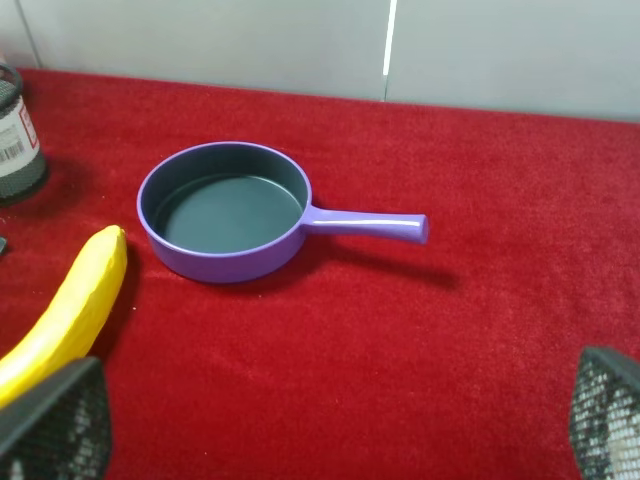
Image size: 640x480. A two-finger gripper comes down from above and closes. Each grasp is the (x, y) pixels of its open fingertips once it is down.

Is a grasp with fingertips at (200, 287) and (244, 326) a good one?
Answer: No

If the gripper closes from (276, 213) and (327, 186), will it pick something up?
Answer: Yes

